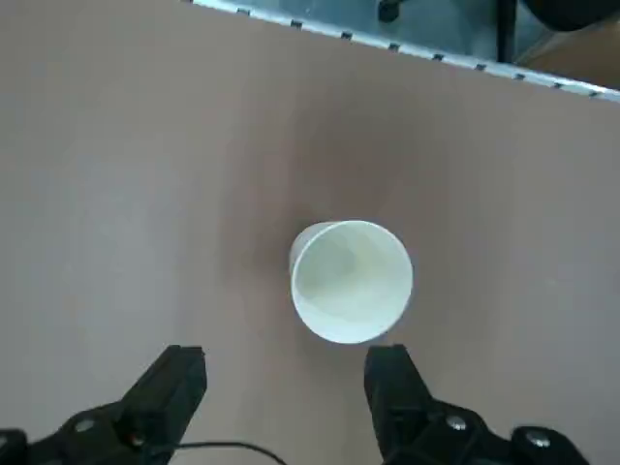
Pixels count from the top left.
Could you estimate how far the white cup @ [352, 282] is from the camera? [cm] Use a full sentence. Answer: In camera coordinates, the white cup @ [352, 282] has a depth of 30.3 cm.
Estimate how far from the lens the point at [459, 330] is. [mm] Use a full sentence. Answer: Relative to the camera, the point at [459, 330] sits at a depth of 347 mm.
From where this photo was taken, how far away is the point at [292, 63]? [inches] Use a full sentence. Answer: In camera coordinates, the point at [292, 63] has a depth of 11.3 in.
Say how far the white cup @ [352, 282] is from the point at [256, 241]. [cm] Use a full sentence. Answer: From the white cup @ [352, 282] to the point at [256, 241] it is 8.4 cm.
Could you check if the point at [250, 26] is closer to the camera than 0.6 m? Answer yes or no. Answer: Yes
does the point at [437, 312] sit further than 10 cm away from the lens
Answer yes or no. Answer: Yes
